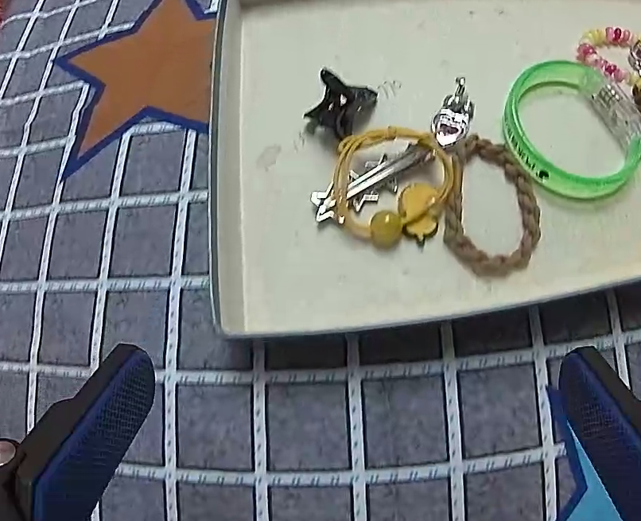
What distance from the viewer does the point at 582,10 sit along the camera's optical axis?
244 mm

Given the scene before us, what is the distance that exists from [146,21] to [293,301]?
0.209 m

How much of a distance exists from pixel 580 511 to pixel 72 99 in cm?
34.1

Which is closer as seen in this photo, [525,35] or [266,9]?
[525,35]

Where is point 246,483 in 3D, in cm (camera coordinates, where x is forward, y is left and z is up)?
(18.5, 3.1, -9.1)

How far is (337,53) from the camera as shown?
9.65 inches

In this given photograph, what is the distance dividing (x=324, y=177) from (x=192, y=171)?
6.7 centimetres

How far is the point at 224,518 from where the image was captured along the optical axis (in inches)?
7.10

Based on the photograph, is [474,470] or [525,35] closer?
[474,470]

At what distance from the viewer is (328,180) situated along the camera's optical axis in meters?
0.220

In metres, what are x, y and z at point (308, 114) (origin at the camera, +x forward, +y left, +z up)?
(0.220, 0.006, 0.067)

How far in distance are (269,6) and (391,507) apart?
0.885 feet

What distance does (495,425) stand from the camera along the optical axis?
0.182 meters

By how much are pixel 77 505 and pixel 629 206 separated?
0.241 m

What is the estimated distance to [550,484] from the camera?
0.171 meters

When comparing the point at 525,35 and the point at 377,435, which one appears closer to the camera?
the point at 377,435

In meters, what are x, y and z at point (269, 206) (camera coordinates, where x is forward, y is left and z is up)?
(0.221, 0.023, 0.024)

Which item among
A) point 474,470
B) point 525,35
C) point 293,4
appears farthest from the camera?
point 293,4

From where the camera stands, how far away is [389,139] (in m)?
0.208

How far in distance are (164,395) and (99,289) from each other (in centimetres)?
6.1

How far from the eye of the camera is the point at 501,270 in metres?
0.199

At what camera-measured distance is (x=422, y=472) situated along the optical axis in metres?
0.179

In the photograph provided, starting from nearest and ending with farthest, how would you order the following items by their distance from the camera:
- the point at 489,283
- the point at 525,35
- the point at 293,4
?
the point at 489,283 → the point at 525,35 → the point at 293,4
